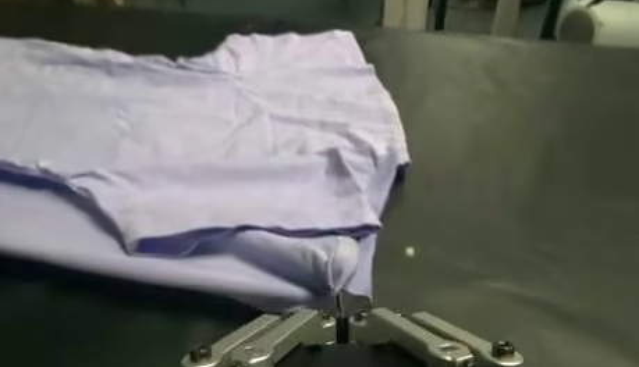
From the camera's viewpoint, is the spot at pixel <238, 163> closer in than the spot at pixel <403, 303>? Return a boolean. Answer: False
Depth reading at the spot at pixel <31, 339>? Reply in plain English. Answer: 234 millimetres, roughly.
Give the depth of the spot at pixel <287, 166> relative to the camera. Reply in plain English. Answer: Roughly 307 millimetres from the viewpoint.
